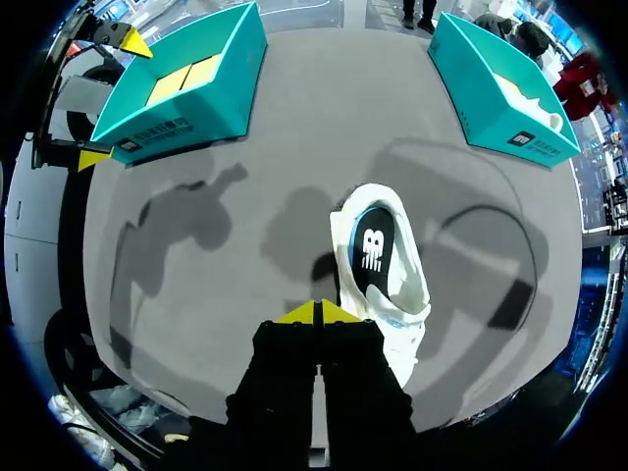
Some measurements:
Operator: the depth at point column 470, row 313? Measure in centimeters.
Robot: 26.1 cm.
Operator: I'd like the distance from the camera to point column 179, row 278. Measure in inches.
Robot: Close to 11.7 in.
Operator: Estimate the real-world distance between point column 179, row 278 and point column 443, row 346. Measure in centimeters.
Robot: Straight line: 46.7 cm.
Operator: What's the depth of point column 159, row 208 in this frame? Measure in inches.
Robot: 12.5 in or so.
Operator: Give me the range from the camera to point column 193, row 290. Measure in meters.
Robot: Estimated at 0.294 m.
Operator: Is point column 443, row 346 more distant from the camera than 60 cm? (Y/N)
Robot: N
